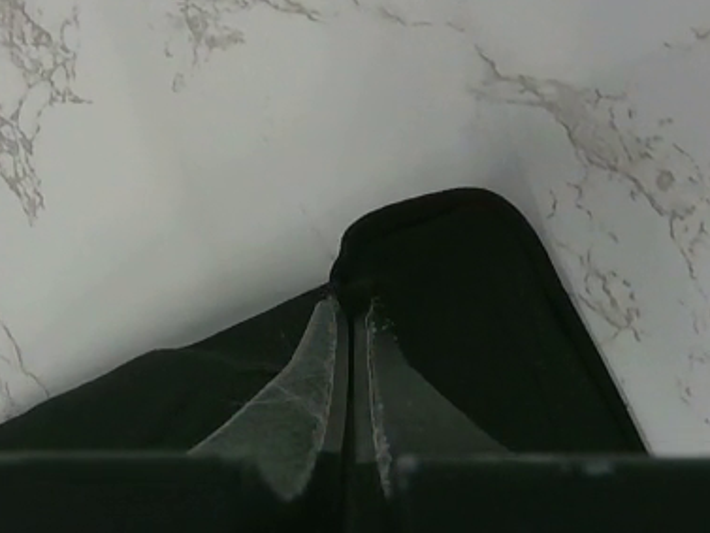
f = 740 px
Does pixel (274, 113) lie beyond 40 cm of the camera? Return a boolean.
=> False
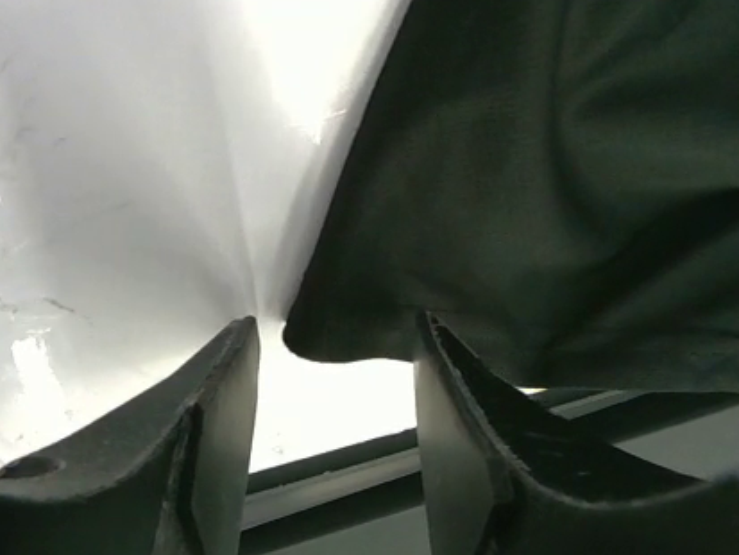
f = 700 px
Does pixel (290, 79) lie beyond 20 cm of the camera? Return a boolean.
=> False
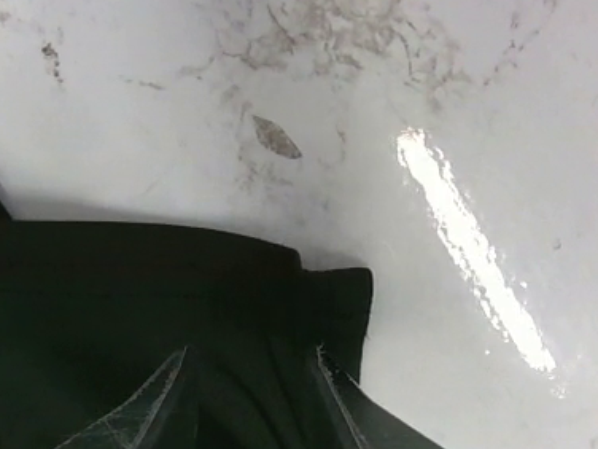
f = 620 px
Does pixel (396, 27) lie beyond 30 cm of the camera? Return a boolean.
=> False
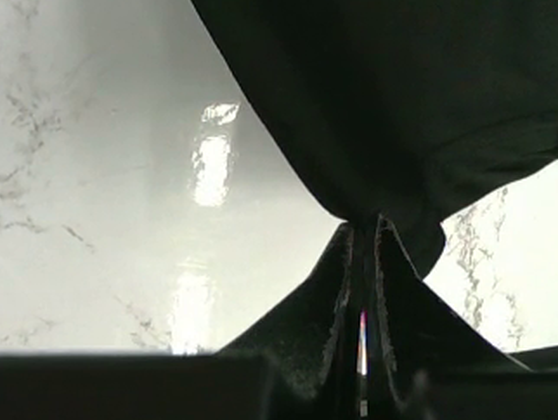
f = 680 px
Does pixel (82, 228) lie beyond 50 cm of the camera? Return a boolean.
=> False
